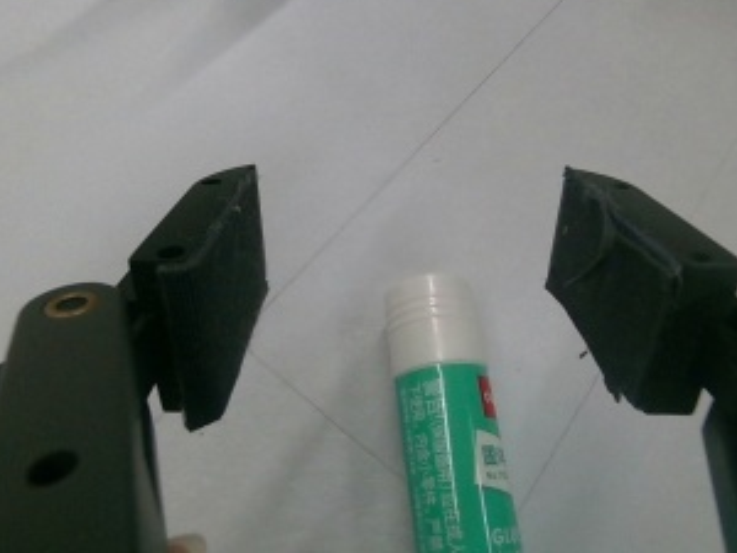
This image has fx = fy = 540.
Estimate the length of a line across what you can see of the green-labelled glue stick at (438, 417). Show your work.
Real size ≈ 2.3 cm
Edges: (401, 423), (494, 410)
Size in pixels = √((494 − 401)² + (423 − 410)²) = 94 px
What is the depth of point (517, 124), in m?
0.205
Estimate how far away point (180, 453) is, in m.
0.147
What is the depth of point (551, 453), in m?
0.147
